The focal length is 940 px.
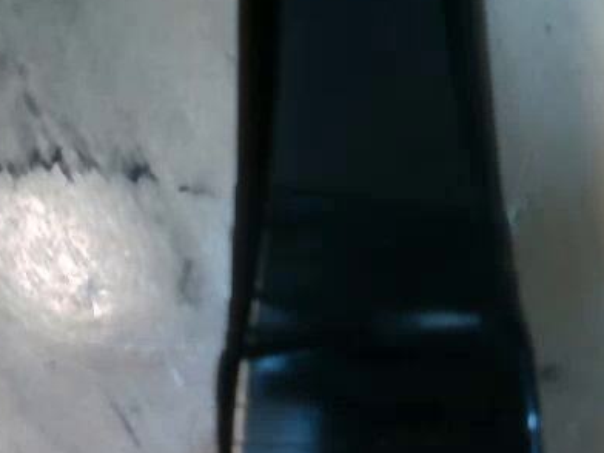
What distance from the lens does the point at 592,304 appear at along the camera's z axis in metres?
0.12

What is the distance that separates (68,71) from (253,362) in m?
0.07

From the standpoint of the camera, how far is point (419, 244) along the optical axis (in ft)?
0.24

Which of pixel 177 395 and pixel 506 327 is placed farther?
pixel 177 395

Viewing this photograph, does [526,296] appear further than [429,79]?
Yes

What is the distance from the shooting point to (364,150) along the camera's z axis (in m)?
0.08

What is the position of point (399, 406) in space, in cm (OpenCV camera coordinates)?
(0.8, 1.4, 7.3)

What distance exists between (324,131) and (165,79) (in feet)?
0.19

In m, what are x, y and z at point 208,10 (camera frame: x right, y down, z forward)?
(-0.012, -0.029, 0.128)

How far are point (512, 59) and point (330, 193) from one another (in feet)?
0.19

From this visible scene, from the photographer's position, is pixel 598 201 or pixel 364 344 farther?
pixel 598 201

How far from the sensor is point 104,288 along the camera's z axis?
12.9 centimetres

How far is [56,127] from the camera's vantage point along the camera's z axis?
13.0 cm

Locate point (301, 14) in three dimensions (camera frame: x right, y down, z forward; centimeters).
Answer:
(0.0, -1.7, 7.7)

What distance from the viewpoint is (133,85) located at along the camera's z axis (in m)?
0.13

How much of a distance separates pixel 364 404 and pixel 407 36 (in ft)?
0.10

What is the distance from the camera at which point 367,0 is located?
0.253ft

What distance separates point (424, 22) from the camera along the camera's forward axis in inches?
3.04

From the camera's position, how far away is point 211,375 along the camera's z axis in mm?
127

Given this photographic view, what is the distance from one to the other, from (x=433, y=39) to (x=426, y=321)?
23mm
